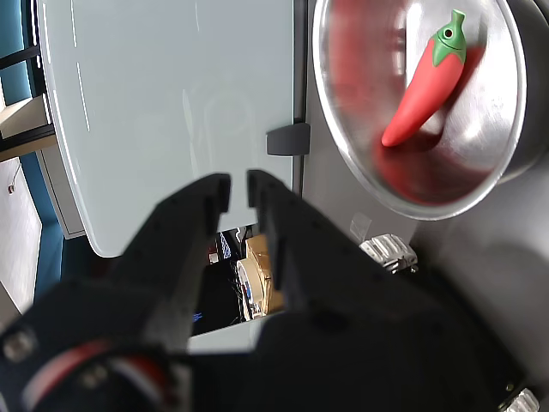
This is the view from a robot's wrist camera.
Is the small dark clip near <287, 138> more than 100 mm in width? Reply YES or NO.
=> NO
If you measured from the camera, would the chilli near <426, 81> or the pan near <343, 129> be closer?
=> the chilli
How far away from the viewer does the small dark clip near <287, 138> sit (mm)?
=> 569 mm
